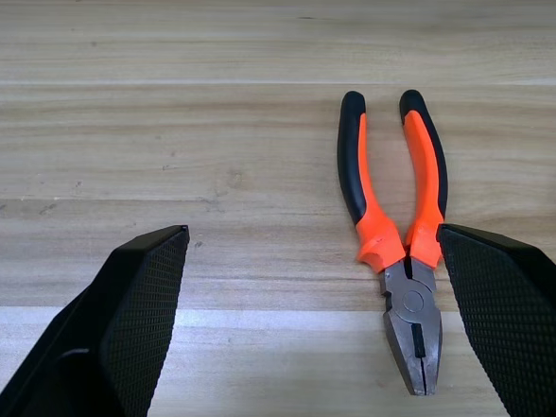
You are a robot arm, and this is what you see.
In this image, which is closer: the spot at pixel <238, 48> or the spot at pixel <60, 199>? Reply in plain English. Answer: Between the spot at pixel <60, 199> and the spot at pixel <238, 48>, the nearer to the camera turns out to be the spot at pixel <60, 199>.
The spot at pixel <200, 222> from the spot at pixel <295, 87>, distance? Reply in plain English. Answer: The estimated distance from the spot at pixel <295, 87> to the spot at pixel <200, 222> is 0.103 meters.
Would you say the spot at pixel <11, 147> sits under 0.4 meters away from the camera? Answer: yes
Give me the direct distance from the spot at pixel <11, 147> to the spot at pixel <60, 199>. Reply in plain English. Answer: In the real scene, the spot at pixel <11, 147> and the spot at pixel <60, 199> are separated by 0.048 meters, point to point.
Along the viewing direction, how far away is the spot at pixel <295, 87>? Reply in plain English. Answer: The spot at pixel <295, 87> lies at roughly 0.231 meters from the camera.
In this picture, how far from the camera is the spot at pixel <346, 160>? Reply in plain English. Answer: In camera coordinates, the spot at pixel <346, 160> has a depth of 0.191 meters.
